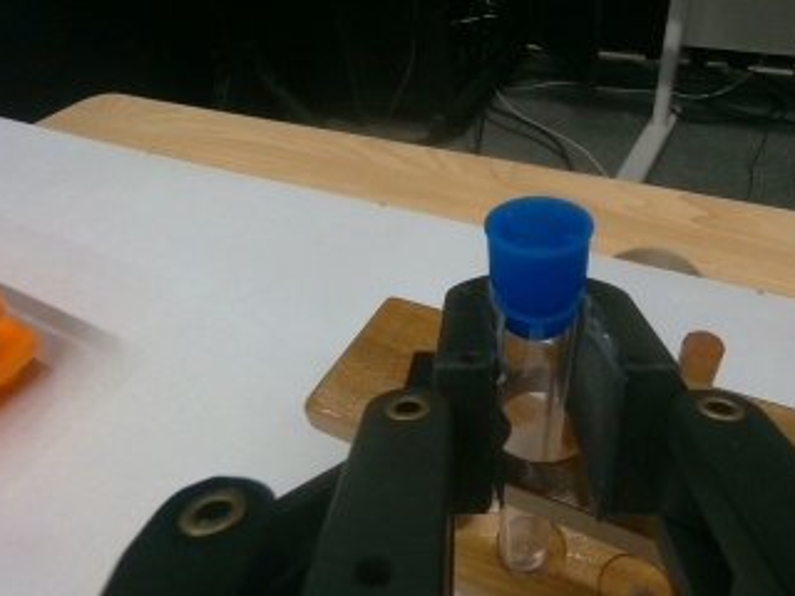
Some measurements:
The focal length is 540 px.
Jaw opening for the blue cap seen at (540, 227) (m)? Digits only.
0.013

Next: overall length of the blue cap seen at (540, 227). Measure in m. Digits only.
0.020

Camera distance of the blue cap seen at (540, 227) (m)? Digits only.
0.073

